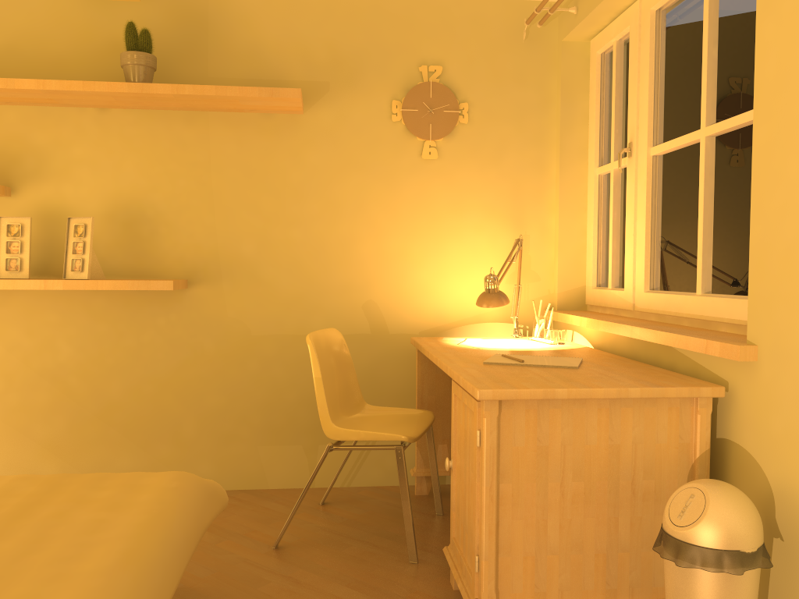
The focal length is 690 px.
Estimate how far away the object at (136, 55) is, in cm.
291.1
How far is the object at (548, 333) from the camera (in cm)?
298.9
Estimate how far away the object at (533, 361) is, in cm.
230.8
